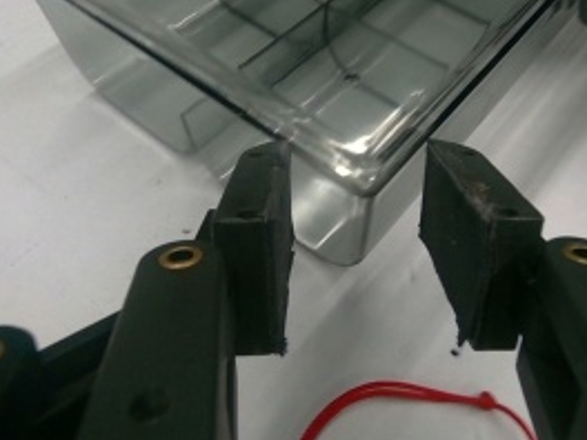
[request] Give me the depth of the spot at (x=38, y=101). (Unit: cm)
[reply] Roughly 17.1 centimetres.
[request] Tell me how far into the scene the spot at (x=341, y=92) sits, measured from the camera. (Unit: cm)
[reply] Estimated at 16.6 centimetres.
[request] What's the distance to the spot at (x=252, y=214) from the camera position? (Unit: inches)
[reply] About 3.0 inches.
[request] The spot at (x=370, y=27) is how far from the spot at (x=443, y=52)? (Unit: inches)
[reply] Around 1.1 inches, point to point.
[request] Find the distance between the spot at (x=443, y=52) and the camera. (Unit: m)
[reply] It's about 0.175 metres away.
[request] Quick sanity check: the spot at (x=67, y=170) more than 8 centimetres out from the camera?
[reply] Yes.
